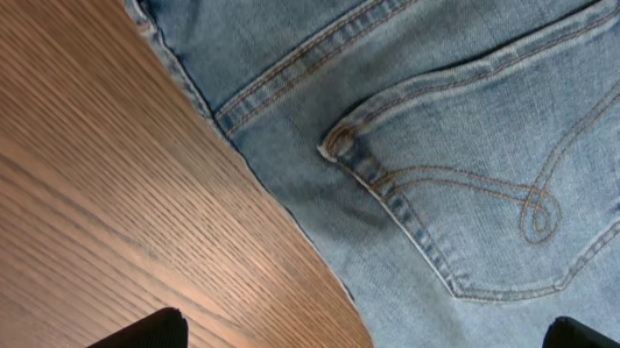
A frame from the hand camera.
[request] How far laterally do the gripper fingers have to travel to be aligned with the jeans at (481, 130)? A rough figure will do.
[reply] Just about 0.06 m to the right.
